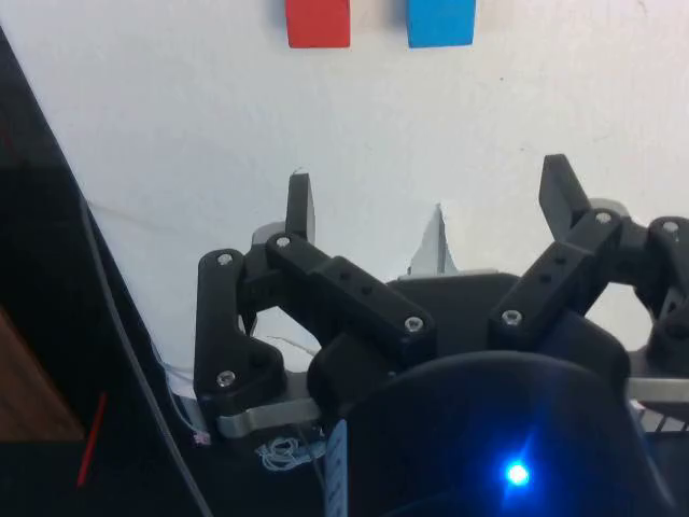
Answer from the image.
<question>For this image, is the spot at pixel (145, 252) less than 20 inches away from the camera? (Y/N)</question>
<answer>N</answer>
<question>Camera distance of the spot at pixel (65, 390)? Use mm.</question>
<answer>2064 millimetres</answer>
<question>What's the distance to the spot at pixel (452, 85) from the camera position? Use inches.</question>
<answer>23.5 inches</answer>
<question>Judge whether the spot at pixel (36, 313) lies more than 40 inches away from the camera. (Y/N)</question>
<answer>Y</answer>
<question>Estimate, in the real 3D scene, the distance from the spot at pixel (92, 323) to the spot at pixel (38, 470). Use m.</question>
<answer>0.446 metres</answer>
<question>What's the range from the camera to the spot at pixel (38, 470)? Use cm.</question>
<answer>190.5 centimetres</answer>
